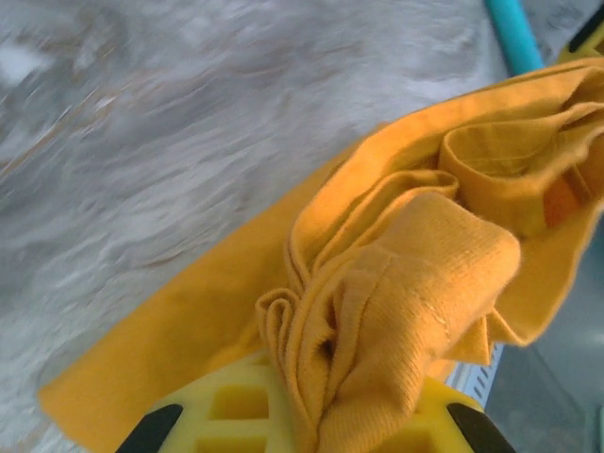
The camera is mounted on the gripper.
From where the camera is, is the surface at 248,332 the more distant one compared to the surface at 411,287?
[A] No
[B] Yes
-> B
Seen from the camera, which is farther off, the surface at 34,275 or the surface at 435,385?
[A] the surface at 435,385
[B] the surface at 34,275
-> B
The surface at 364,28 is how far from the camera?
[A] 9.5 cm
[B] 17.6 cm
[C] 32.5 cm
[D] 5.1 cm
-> C
